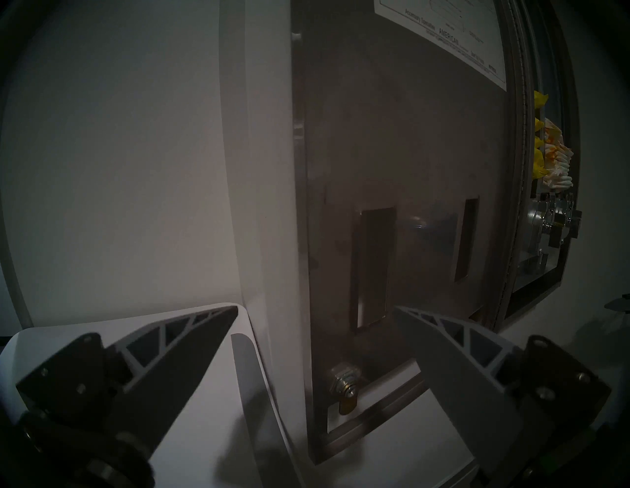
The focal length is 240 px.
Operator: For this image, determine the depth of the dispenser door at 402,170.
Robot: ~15.1 centimetres
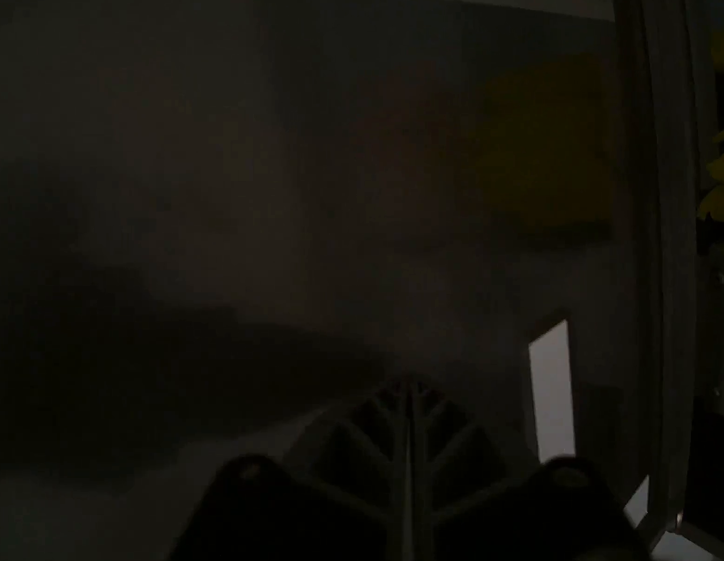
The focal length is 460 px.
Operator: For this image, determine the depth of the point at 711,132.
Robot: ~19.5 centimetres
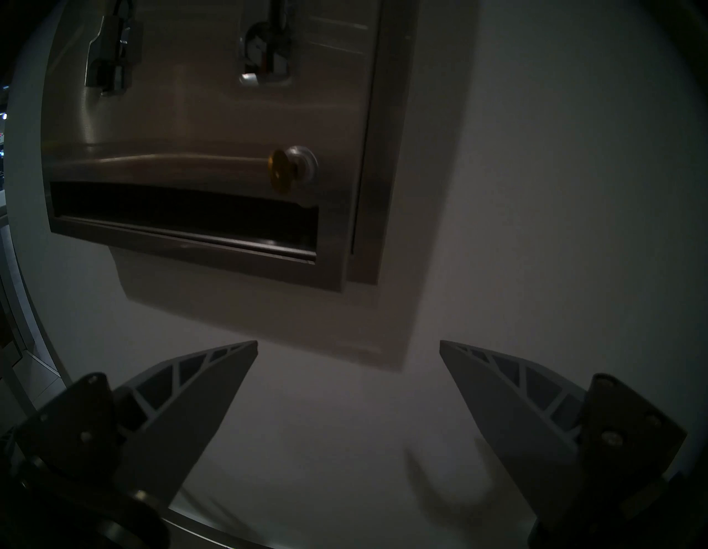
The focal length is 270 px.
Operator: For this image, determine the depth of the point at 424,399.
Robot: ~27.0 centimetres
